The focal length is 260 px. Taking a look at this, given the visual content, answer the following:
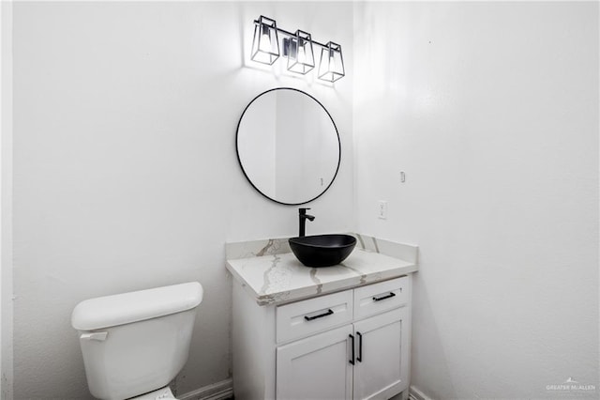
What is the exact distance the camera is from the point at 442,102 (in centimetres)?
135

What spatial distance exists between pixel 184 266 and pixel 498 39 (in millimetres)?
1850

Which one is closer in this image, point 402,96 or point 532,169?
point 532,169

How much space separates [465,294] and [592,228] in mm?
553

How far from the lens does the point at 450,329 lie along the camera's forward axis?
1.32 m

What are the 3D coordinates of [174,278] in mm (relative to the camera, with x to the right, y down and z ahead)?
(-675, 422, 1411)

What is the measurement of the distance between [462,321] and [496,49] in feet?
4.11

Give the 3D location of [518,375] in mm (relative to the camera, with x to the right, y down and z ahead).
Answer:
(904, 722, 1081)

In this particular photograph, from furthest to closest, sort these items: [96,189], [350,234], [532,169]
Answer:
[350,234], [96,189], [532,169]

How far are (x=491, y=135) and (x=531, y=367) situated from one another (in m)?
0.96

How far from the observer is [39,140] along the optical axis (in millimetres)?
1139

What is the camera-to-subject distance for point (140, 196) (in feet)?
4.36

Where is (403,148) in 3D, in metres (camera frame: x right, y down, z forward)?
(0.62, -0.31, 1.57)

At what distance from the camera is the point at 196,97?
1.46m

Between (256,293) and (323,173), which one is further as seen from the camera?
(323,173)

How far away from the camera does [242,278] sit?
4.17ft

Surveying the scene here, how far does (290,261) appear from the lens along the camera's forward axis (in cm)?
154

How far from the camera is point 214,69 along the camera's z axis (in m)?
1.50

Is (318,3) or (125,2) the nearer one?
(125,2)

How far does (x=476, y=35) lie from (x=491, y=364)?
4.90 ft

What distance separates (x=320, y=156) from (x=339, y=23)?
39.2 inches

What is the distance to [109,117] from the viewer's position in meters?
1.26

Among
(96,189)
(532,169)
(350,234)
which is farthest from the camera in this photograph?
(350,234)
